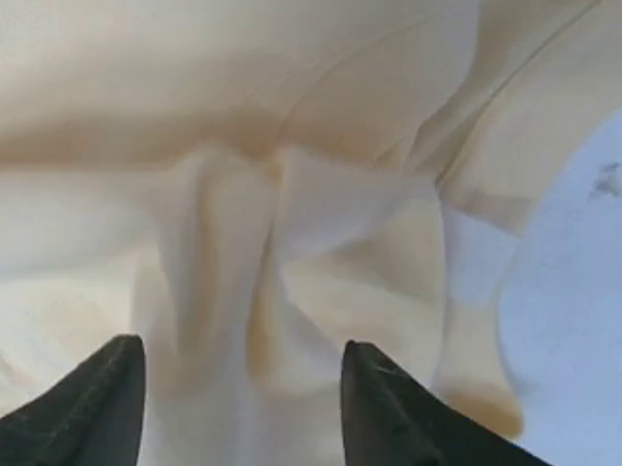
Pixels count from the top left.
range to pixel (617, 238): 0.243 m
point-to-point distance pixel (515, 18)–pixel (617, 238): 0.089 m
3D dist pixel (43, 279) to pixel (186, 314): 0.045 m
